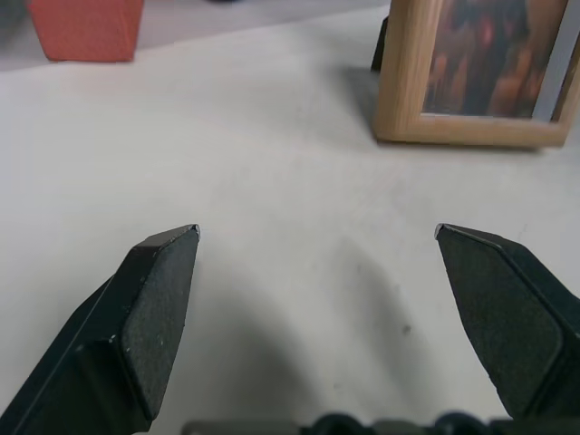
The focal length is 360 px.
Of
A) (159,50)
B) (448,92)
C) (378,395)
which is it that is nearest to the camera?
(378,395)

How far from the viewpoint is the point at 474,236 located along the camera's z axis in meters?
0.09

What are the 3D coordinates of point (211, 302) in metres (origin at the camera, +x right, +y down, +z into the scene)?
(-0.026, 0.027, 0.118)

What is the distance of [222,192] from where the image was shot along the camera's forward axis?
151mm

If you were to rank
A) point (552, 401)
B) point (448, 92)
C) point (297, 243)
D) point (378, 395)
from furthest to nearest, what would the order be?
point (448, 92)
point (297, 243)
point (378, 395)
point (552, 401)

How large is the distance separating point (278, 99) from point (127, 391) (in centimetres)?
17.9

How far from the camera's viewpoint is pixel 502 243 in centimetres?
7.9

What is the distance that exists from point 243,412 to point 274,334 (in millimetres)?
25

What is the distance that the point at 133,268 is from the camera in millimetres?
71

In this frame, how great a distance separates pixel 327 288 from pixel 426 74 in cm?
12.0

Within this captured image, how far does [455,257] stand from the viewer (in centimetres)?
9.5

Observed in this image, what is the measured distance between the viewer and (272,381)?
0.10m

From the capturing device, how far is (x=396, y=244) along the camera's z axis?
0.482 feet

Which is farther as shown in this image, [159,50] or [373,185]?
[159,50]

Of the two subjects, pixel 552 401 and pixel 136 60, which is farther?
pixel 136 60

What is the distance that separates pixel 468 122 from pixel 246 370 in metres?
0.17

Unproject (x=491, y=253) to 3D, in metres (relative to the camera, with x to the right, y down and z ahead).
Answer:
(0.045, 0.008, 0.078)

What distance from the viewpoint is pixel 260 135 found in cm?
18.2

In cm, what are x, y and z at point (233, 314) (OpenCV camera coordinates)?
(-1.8, 3.1, 11.6)

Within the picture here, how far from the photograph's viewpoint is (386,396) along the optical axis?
0.11 metres

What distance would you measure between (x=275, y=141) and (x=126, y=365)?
0.452 feet

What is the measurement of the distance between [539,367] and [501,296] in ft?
0.05
